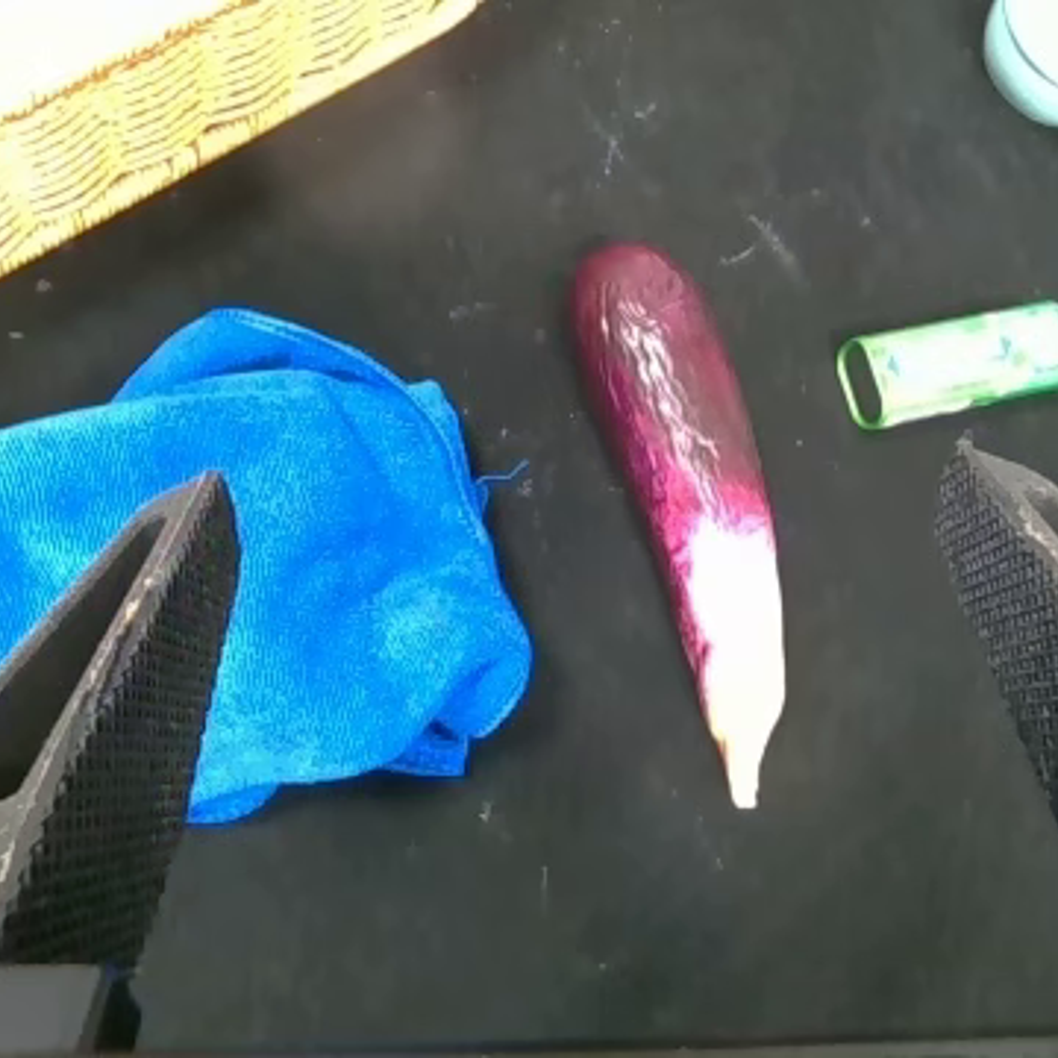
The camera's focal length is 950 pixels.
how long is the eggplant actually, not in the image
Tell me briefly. End to end, the eggplant spans about 14.9 centimeters.
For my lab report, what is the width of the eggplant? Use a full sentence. A gripper closing on the eggplant needs an opening of about 3.5 centimeters.
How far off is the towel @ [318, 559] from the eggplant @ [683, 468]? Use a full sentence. Measured point to point, the eggplant and the towel are 10.6 centimeters apart.
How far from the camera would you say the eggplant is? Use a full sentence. The distance from the camera to the eggplant is 27.4 centimeters.
